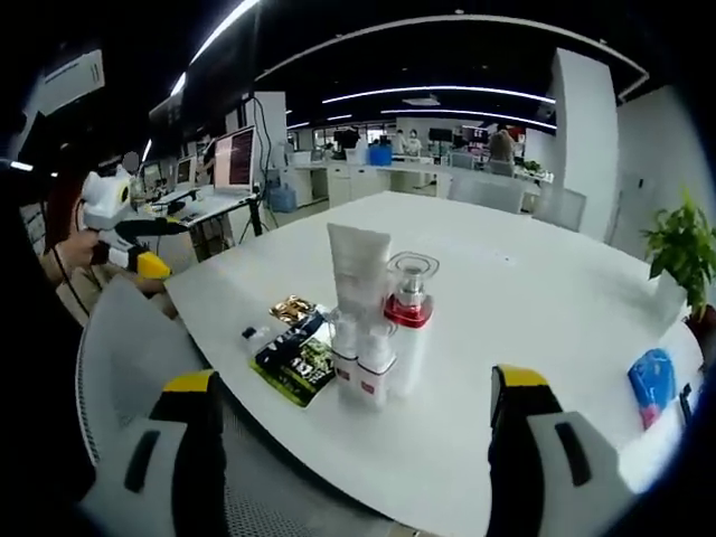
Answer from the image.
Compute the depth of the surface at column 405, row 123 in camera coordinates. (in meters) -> around 4.95 metres
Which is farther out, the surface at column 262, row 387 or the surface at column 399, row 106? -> the surface at column 399, row 106
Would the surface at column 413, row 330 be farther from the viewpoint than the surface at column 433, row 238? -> no
